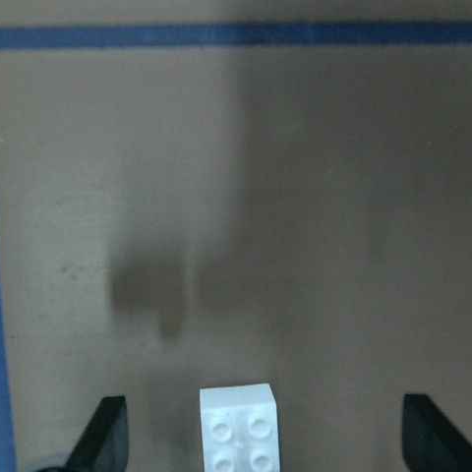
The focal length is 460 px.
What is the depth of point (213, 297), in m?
0.214
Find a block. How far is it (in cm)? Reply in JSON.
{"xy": [239, 415], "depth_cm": 19.7}
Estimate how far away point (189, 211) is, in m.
0.209
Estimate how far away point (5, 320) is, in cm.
20.8
